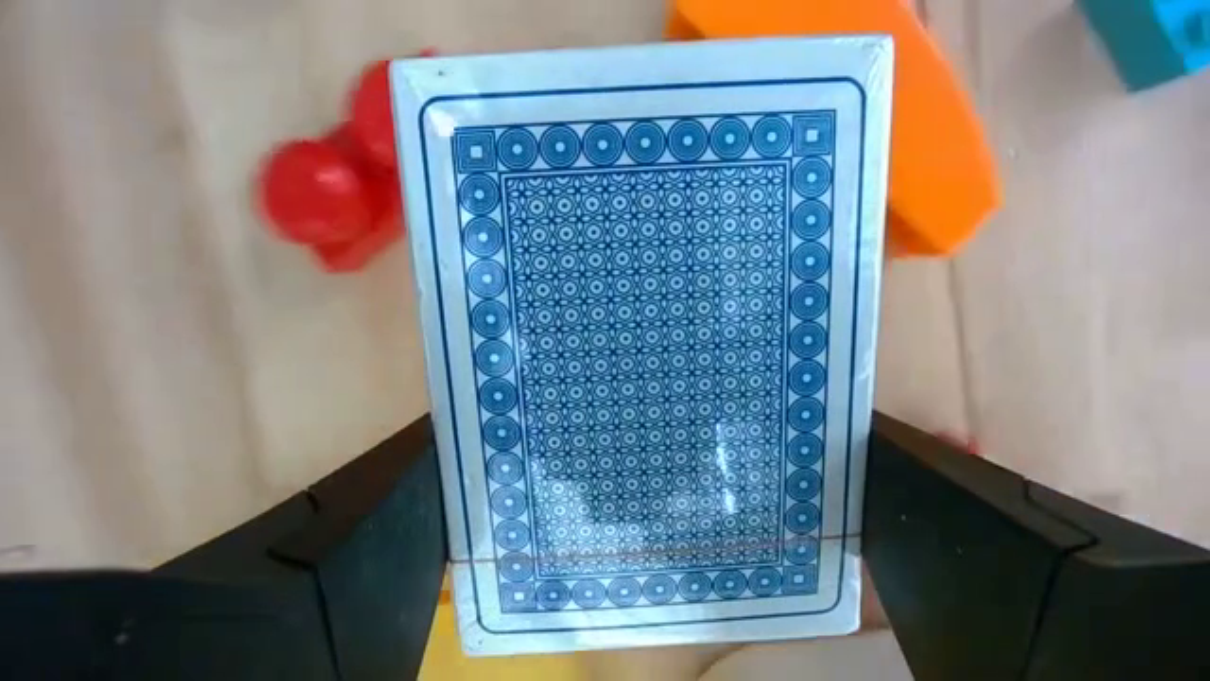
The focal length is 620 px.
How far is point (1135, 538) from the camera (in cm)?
6.2
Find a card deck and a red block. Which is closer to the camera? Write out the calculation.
Card deck: at (651, 341), depth ≈ 8.7 cm
Red block: at (324, 190), depth ≈ 15.3 cm
Depths: 8.7 < 15.3
Closer: card deck
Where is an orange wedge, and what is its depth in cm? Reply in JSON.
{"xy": [938, 154], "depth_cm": 14.8}
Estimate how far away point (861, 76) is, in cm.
7.8
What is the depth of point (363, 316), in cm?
19.4
